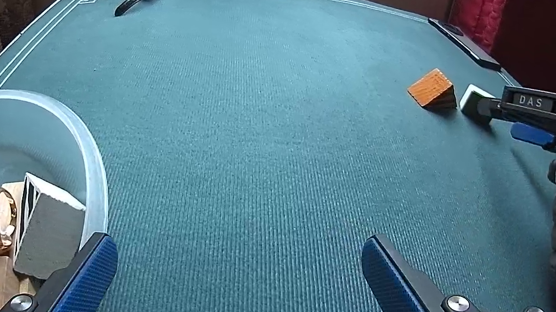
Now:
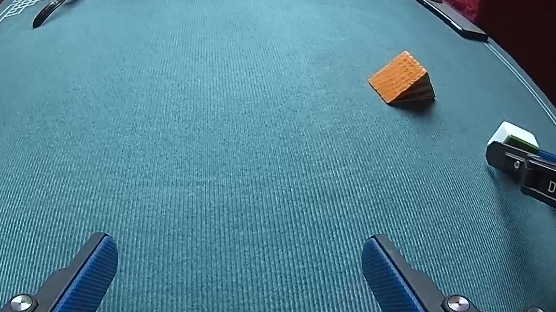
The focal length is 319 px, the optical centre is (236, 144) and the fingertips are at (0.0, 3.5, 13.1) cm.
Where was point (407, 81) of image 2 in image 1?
[437, 90]
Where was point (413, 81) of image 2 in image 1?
[441, 91]
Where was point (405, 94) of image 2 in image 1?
[436, 100]
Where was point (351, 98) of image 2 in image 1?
[395, 100]
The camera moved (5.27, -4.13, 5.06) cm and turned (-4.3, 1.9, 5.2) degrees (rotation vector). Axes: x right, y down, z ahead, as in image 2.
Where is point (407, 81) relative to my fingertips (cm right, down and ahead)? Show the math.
Same point in image 1: (437, 90)
Lens distortion: too large to triangulate
Estimated depth ≈ 21.9 cm
Right of the camera ≈ 13.2 cm
Down from the camera ≈ -4.9 cm
Offset = (right, down, depth) - fingertips = (13.2, -4.9, 21.9) - (0.0, 3.5, 13.1) = (13.2, -8.4, 8.8) cm
Would the fingertips close on that exact spot? no
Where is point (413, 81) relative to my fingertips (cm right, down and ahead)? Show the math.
Same point in image 1: (441, 91)
Lens distortion: too large to triangulate
Estimated depth ≈ 21.5 cm
Right of the camera ≈ 13.6 cm
Down from the camera ≈ -4.9 cm
Offset = (right, down, depth) - fingertips = (13.6, -4.9, 21.5) - (0.0, 3.5, 13.1) = (13.6, -8.4, 8.4) cm
Would the fingertips close on that exact spot? no
